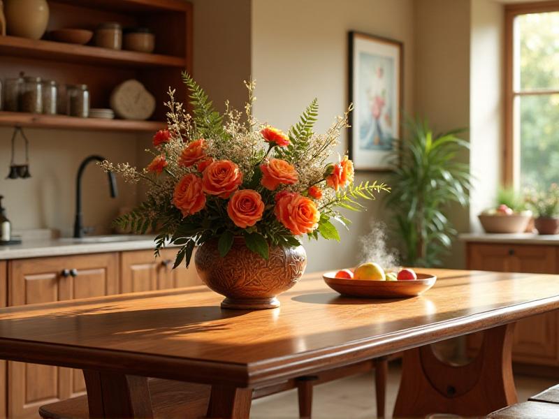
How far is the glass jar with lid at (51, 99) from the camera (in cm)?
431.6
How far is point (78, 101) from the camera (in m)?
4.473
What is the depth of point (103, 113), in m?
4.574
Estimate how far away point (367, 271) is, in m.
2.752
